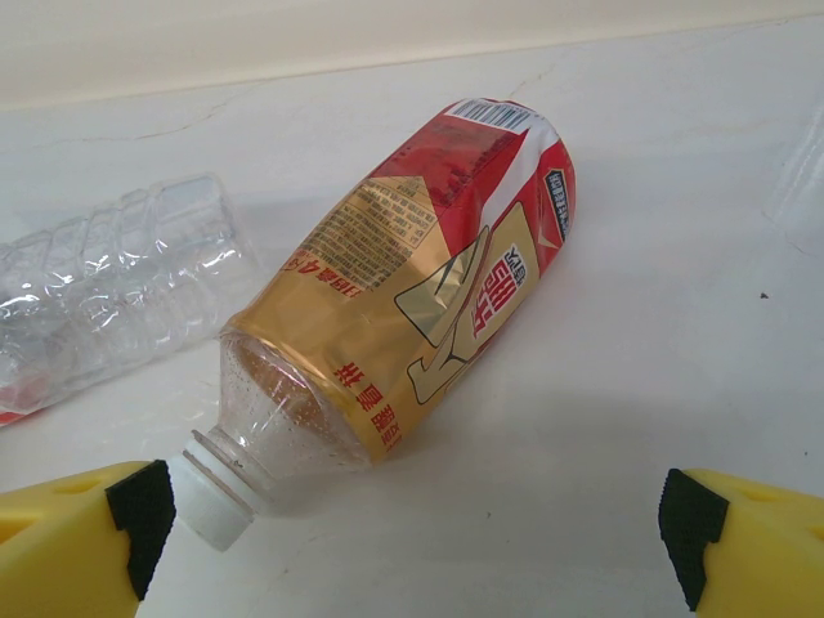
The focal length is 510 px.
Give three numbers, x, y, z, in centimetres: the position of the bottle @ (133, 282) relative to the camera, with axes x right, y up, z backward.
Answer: (-10.7, 1.0, -19.5)
